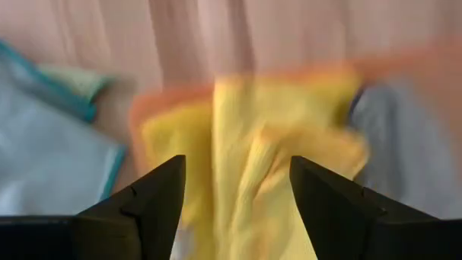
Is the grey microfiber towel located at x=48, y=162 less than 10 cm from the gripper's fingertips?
no
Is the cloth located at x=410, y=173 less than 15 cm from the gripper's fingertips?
no
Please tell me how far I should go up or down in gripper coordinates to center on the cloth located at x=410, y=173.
down by 6.5 cm
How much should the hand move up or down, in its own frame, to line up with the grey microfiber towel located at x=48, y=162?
down by 3.1 cm
